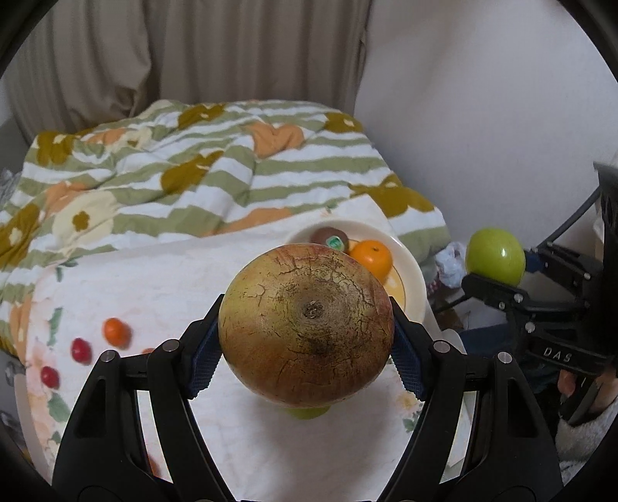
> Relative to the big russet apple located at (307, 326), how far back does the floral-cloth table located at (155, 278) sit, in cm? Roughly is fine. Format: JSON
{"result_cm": 20}
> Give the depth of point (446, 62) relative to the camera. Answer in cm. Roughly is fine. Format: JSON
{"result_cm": 56}
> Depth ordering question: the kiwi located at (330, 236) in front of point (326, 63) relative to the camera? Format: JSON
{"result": true}
